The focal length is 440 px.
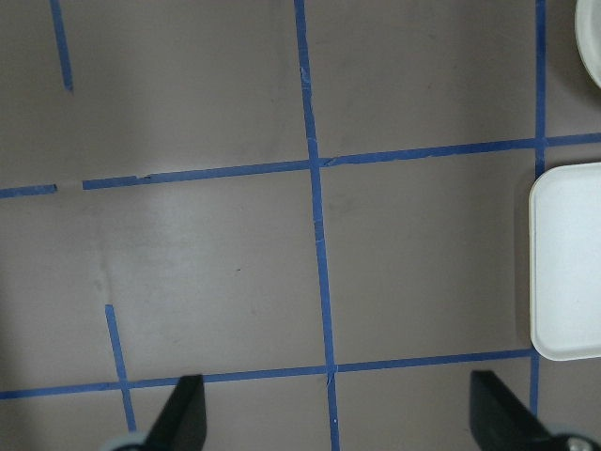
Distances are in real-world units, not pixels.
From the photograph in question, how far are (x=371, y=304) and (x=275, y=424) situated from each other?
190mm

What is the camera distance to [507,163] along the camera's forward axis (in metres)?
0.46

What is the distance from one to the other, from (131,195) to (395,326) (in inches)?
12.93

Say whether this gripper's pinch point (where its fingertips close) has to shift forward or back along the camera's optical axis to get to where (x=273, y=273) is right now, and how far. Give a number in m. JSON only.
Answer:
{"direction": "forward", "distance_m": 0.330}

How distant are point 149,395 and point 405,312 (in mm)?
319

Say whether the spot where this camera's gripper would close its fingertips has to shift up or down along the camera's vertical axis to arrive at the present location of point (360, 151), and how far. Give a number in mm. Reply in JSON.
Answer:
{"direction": "up", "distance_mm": 136}

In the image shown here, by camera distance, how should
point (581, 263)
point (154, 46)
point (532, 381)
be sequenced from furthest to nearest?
point (532, 381) > point (581, 263) > point (154, 46)

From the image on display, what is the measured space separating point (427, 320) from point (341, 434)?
17.7 centimetres

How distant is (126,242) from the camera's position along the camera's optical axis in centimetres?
48.4

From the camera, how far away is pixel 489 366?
20.16 inches

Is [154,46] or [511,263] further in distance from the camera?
[511,263]

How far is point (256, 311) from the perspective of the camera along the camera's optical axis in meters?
0.50

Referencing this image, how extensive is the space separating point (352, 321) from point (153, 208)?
256 mm

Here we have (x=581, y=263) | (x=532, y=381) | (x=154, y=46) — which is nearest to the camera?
(x=154, y=46)

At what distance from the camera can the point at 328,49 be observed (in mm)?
440

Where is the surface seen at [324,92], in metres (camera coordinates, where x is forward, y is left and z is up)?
(0.449, -0.023, 0.137)

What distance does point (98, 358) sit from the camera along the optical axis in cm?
51.3

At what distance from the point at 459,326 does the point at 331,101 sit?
0.29m

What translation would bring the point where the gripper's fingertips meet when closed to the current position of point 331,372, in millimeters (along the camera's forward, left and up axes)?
(354, -22, -115)

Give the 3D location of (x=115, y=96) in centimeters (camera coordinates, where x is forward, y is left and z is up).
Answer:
(45.2, 19.4, 13.4)

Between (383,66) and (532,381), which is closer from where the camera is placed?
(383,66)

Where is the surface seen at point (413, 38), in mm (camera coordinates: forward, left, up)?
(437, -111, 187)

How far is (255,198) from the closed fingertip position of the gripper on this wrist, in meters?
0.33

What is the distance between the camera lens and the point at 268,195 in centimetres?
47.2

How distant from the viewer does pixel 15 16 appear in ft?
1.43

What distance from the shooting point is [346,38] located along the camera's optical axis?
1.437ft

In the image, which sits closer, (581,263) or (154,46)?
(154,46)
